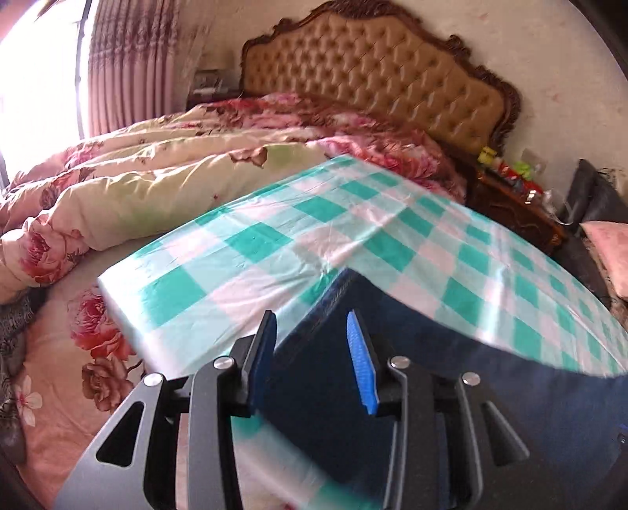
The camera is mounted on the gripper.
The camera sees the floral quilt at (137, 184) at a depth of 36.1 cm.
The Euclidean distance from the tufted headboard at (373, 78) to the floral quilt at (137, 184) measures 151.6 cm.
As far as I can tell, the tufted headboard at (373, 78) is 121.7 cm from the camera.
The camera is separated from the spot at (339, 115) by 113.2 cm.
The range from the camera to the spot at (481, 209) is 92.0 cm.
The camera sees the spot at (474, 301) at a depth of 25.6 cm.
The distance of the spot at (481, 209) from the spot at (182, 122) is about 144.1 cm.
Straight-line distance, the spot at (339, 115) to the spot at (474, 301): 119.4 cm.
